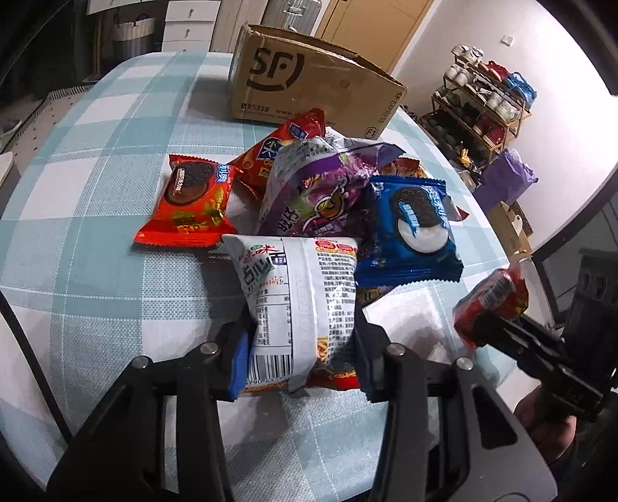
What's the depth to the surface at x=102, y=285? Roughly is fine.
Roughly 110 mm.
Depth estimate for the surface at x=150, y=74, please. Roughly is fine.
Its depth is about 270 mm.
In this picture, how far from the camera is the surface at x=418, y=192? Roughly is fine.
About 130 mm from the camera.
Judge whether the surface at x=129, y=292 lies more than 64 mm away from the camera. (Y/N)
Y.
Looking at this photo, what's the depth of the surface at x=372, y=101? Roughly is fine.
About 246 mm.
